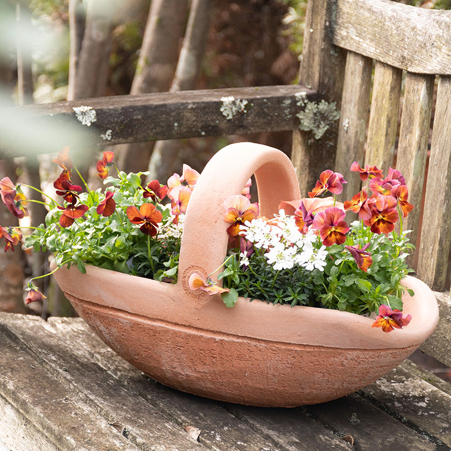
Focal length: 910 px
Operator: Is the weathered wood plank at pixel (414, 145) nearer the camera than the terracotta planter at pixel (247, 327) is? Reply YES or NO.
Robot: NO
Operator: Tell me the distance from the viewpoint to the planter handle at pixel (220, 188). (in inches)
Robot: About 35.9 in.
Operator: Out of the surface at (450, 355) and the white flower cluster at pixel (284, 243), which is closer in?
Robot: Pretty sure it's the white flower cluster at pixel (284, 243).
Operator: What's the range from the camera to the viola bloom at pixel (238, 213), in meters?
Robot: It's about 0.905 m away.
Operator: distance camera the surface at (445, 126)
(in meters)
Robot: I'd estimate 1.143 m.
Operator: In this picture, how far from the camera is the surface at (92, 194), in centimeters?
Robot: Its depth is about 103.2 cm.
